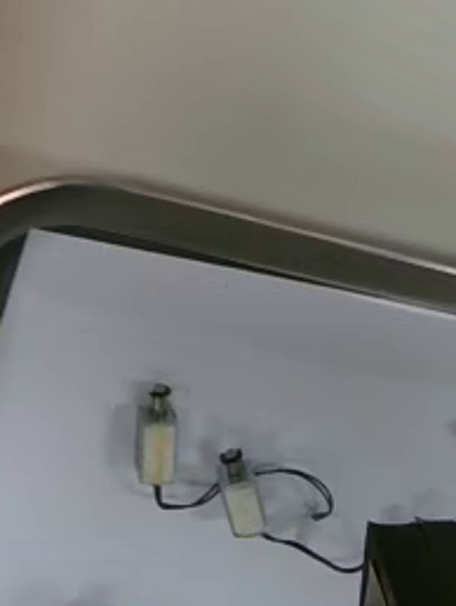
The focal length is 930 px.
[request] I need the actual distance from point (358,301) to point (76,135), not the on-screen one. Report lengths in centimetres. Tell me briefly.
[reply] The distance separating point (358,301) and point (76,135) is roughly 10.0 centimetres.
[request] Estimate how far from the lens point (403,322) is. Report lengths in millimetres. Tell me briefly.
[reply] Point (403,322) appears at a camera distance of 294 millimetres.
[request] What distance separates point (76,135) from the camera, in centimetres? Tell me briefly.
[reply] The range from the camera to point (76,135) is 24.7 centimetres.
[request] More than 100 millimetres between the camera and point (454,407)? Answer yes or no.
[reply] yes
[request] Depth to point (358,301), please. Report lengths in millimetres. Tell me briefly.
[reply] The camera sees point (358,301) at a depth of 287 millimetres.
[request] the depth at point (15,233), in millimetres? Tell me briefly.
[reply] Point (15,233) appears at a camera distance of 228 millimetres.
